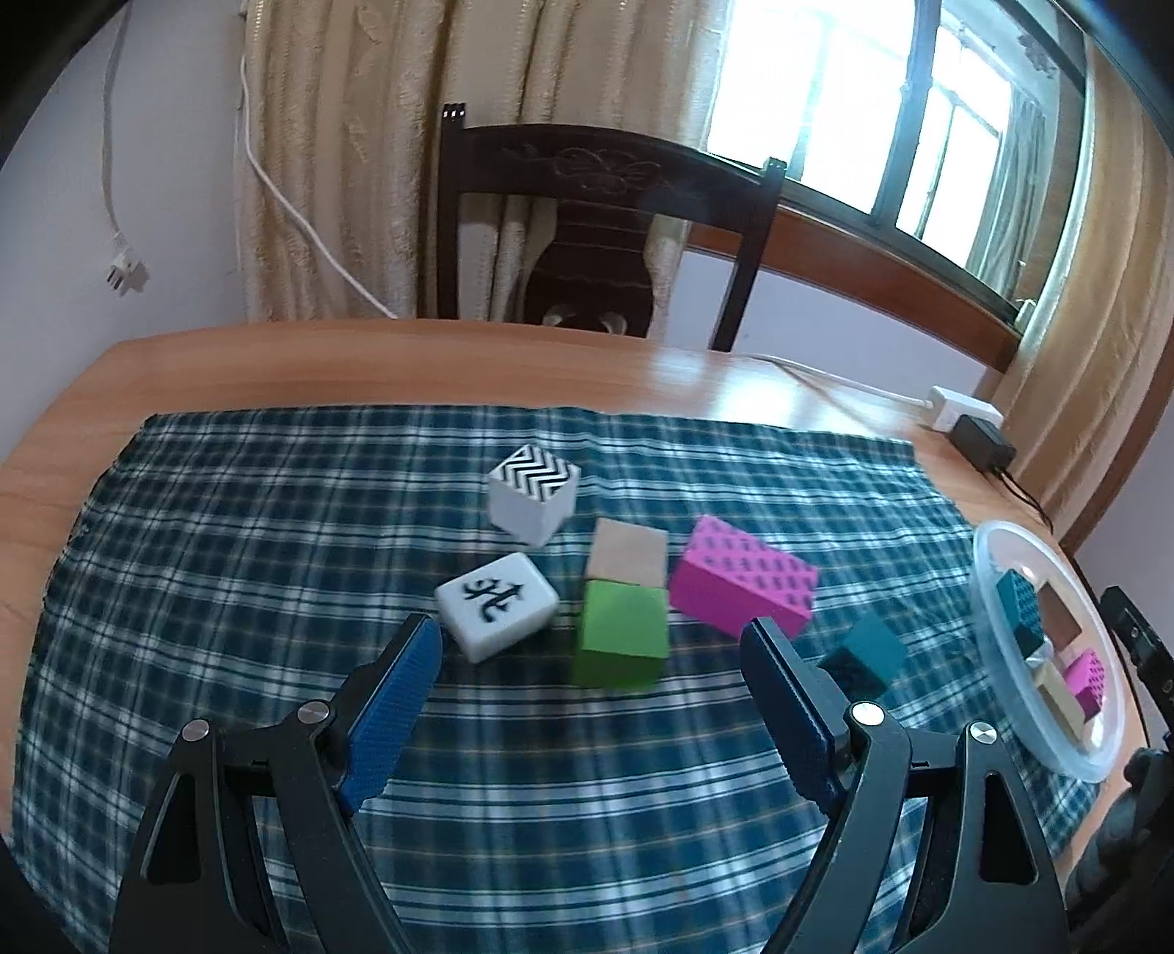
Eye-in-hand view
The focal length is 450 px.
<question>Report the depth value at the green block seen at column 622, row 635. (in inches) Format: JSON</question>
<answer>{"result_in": 5.8}</answer>
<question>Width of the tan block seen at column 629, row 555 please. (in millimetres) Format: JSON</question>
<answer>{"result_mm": 30}</answer>
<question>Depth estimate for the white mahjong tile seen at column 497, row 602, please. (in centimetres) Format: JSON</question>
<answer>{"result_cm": 16.0}</answer>
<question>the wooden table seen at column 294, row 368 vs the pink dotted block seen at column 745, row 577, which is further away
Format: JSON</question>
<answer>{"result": "wooden table"}</answer>
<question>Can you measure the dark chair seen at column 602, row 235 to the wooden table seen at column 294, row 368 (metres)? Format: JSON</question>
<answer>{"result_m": 0.366}</answer>
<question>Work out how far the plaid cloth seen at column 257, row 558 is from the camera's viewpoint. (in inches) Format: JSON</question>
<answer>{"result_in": 6.7}</answer>
